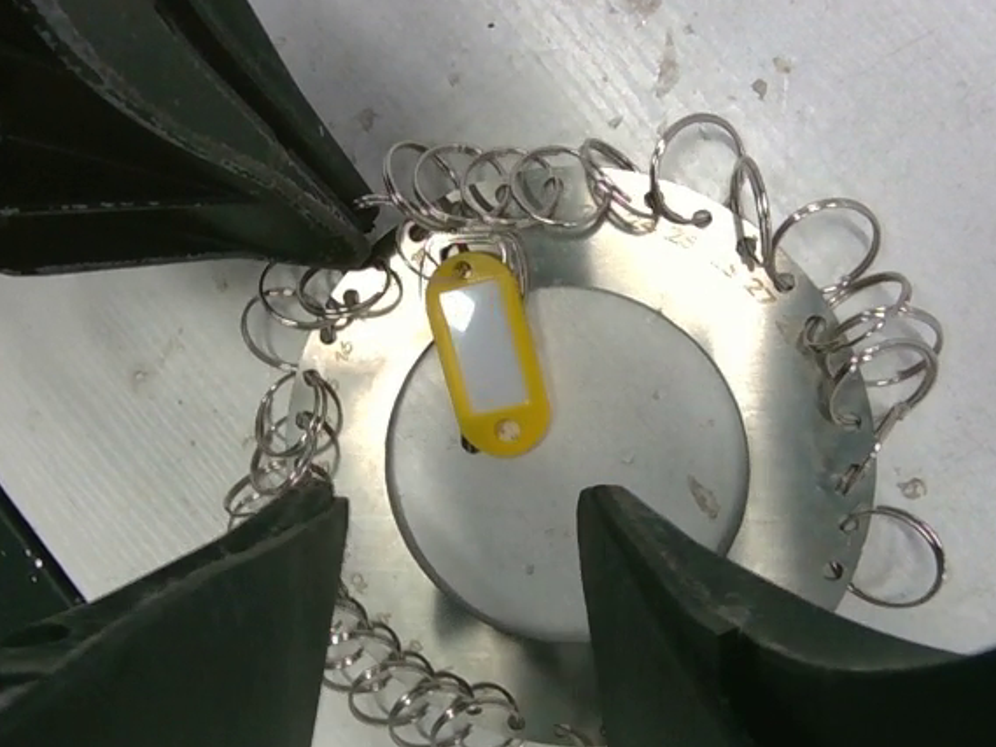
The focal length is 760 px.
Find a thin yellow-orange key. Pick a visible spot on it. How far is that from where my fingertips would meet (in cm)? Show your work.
Where the fingertips would meet: pixel (458, 494), depth ≈ 14.9 cm
Thin yellow-orange key: pixel (476, 314), depth ≈ 18.0 cm
Ahead = object depth − fingertip depth = 18.0 − 14.9 = 3.1 cm
Right of the fingertips ≈ 0.4 cm
Down from the fingertips ≈ -3.9 cm
Distance = √(ahead² + right² + down²) = √(3.1² + 0.4² + (-3.9)²) = 5.0 cm
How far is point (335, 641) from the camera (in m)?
0.203
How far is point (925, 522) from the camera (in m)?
0.168
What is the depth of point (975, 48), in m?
0.156
